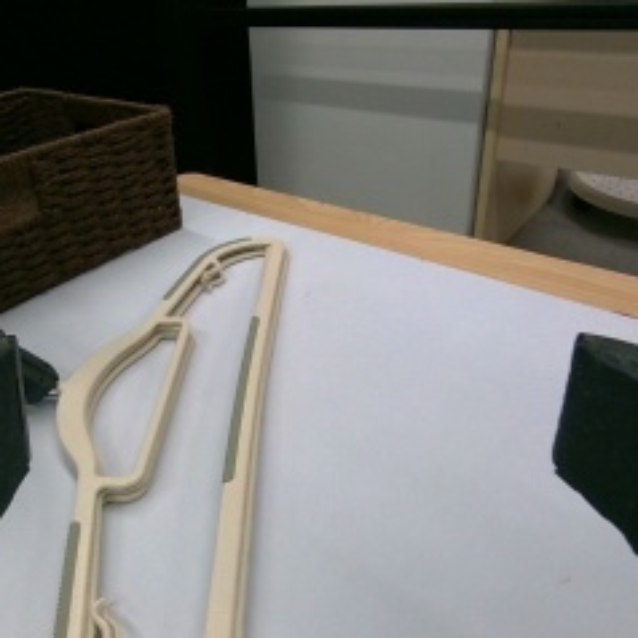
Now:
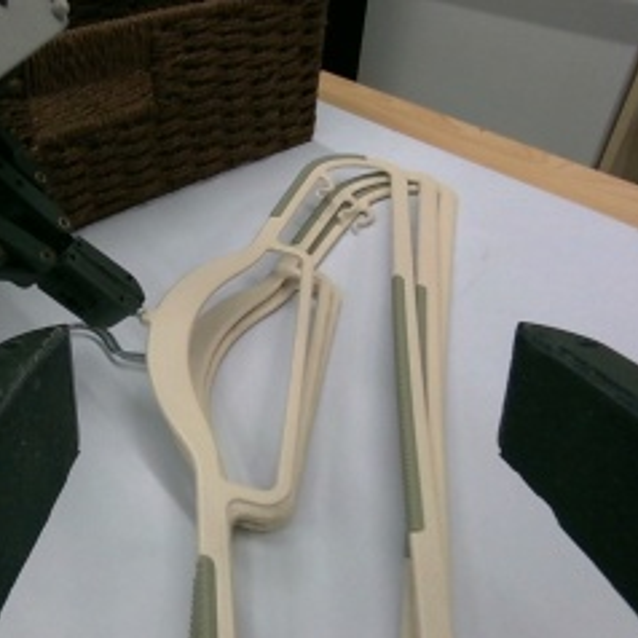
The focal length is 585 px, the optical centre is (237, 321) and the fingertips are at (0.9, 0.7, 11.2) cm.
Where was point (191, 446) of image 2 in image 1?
[76, 458]
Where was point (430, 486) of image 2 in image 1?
[246, 452]
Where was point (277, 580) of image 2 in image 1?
[136, 531]
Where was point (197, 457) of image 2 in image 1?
[79, 464]
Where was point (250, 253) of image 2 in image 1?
[143, 329]
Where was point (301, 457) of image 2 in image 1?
[156, 451]
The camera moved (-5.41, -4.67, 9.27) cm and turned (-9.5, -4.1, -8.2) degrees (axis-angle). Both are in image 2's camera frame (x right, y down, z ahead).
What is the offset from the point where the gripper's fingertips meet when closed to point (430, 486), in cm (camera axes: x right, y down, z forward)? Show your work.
Match in image 1: (246, 452)
Lens distortion: small
With the camera's turn undone = (246, 452) rotated by (9.5, 4.1, 8.2) degrees = (276, 356)
Shift in x = 276 - 430 = -154 px
Pixels from centre = 276 - 237 = 39 px
Depth = (focal length * move right - pixels from centre * move ahead) / shift = (585 * (-5.41) - 39 * 9.27) / (-154) = (-3164.85 - 361.53) / (-154) = -3526.38 / (-154) = 22.9 cm
Right of the camera = (x - centre x) * depth / focal length = (430 - 237) * 22.9 / 585 = 7.6 cm
Down from the camera = (y - centre y) * depth / focal length = (486 - 321) * 22.9 / 585 = 6.5 cm
From the fingertips = (right, down, depth) - fingertips = (7.6, 6.5, 22.9) - (0.9, 0.7, 11.2) = (6.7, 5.8, 11.7) cm
Would closing now pinch that exact spot? no
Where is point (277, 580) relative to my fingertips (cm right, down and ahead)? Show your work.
Match in image 1: (136, 531)
Lens distortion: small
With the camera's turn undone = (136, 531) rotated by (9.5, 4.1, 8.2) degrees = (161, 413)
Shift in y = 413 - 580 = -167 px
Pixels from centre = 413 - 321 = 92 px
Depth = (focal length * move down - pixels from centre * move ahead) / shift = (585 * (-4.67) - 92 * 9.27) / (-167) = (-2731.95 - 852.84) / (-167) = -3584.79 / (-167) = 21.5 cm
Right of the camera = (x - centre x) * depth / focal length = (277 - 237) * 21.5 / 585 = 1.5 cm
Down from the camera = (y - centre y) * depth / focal length = (580 - 321) * 21.5 / 585 = 9.5 cm
From the fingertips = (right, down, depth) - fingertips = (1.5, 9.5, 21.5) - (0.9, 0.7, 11.2) = (0.6, 8.8, 10.3) cm
Would closing now pinch that exact spot? no
